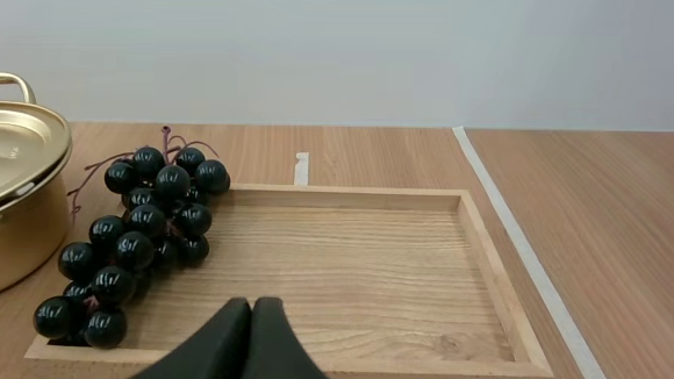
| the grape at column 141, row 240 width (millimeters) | 20 |
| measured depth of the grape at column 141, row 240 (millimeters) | 238 |
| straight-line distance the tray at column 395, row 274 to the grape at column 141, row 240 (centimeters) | 15.7 |
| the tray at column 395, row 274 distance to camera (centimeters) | 29.0 |
